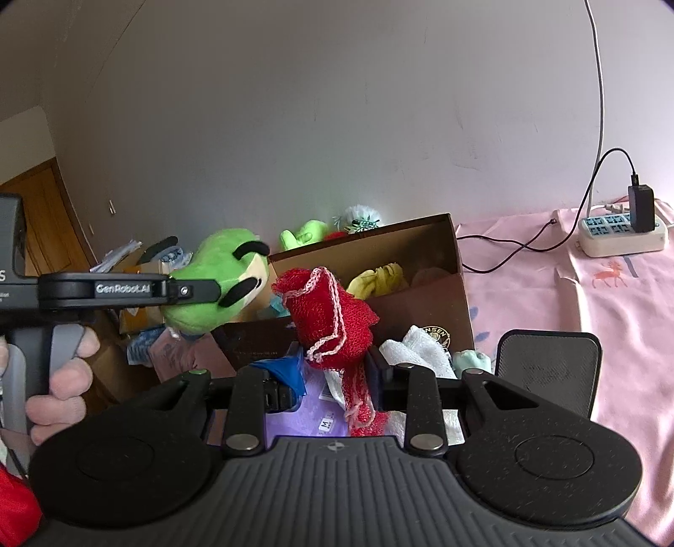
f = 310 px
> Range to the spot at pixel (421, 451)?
5.4 centimetres
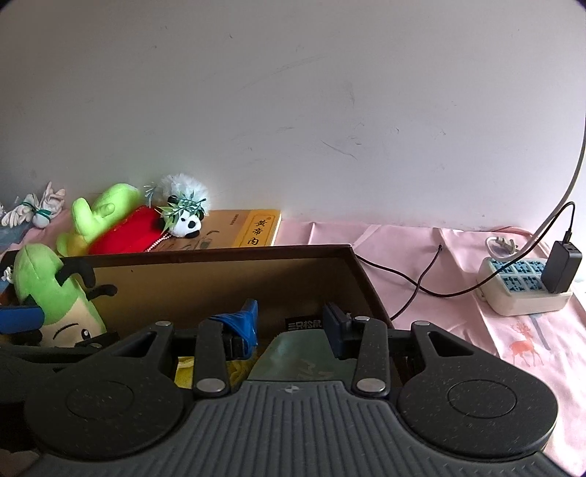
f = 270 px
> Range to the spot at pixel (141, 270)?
20.4 centimetres
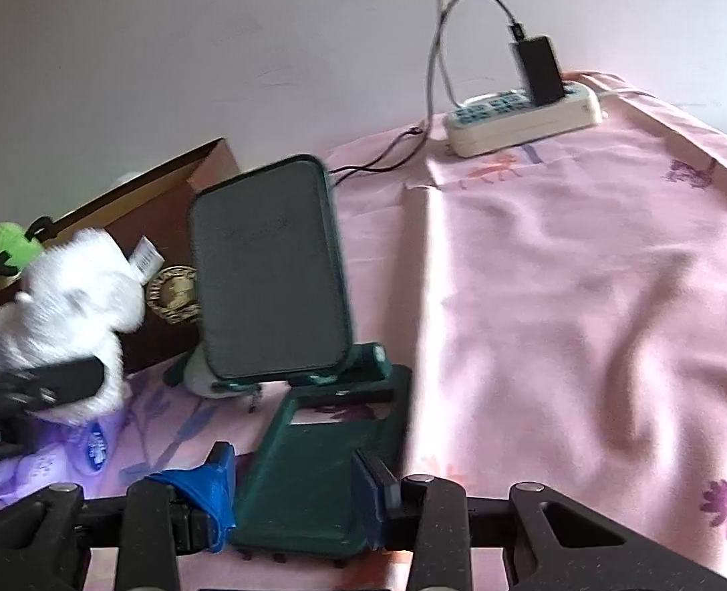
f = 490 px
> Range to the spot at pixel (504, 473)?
17.7 centimetres
